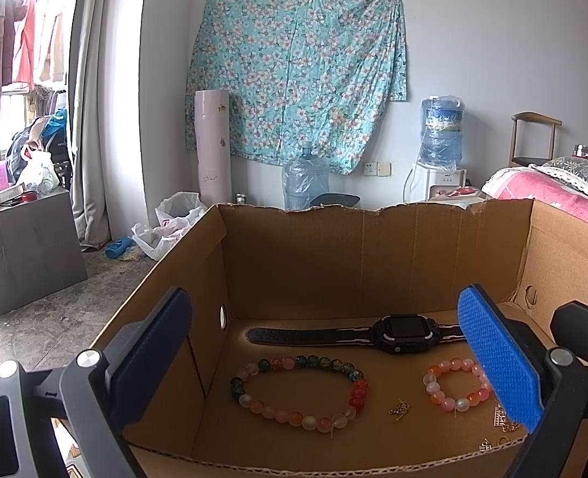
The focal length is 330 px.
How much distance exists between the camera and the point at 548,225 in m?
0.275

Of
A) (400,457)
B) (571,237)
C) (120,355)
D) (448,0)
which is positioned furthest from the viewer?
(448,0)

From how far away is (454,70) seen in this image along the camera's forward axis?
6.561ft

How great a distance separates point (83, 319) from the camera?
1279 millimetres

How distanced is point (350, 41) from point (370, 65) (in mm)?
234

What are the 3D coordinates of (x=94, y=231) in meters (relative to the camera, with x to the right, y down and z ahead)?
(-1.300, -0.016, 1.887)

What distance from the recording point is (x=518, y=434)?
18.0 centimetres

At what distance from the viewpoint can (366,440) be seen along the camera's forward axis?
0.210m

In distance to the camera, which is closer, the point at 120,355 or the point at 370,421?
the point at 120,355

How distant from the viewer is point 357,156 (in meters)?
2.351

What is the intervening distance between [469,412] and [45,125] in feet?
8.077

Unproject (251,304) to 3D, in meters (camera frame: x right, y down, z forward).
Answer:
(-0.046, 0.072, 0.357)

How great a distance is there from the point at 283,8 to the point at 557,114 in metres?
2.318

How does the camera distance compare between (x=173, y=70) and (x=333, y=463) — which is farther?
(x=173, y=70)

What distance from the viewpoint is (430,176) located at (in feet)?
6.668

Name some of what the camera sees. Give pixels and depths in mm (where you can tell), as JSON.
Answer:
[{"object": "dark watch", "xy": [404, 330], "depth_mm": 305}, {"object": "cardboard box", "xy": [366, 254], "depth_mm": 333}, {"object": "floral cloth", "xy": [294, 76], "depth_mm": 2203}, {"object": "large beaded bracelet", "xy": [296, 390]}]

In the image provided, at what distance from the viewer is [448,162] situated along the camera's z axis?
6.660 ft

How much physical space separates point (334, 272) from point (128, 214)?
1.964m
